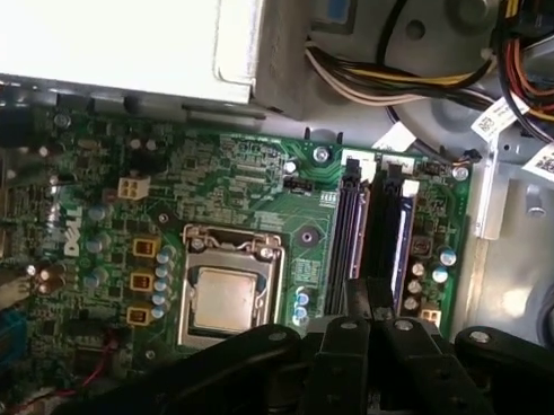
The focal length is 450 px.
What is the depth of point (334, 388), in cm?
8.5
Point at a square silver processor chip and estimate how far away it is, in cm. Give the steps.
Location: (225, 293)
Edge pixels: (194, 296), (254, 304)
Size in pixels = sqrt((254 - 194)**2 + (304 - 296)**2) = 61 px
Real size ~ 3.2 cm
Depth = focal length * real size / size in pixels = 450 * 3.2 / 61 = 23.6 cm
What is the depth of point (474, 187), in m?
0.239
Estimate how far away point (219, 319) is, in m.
0.232
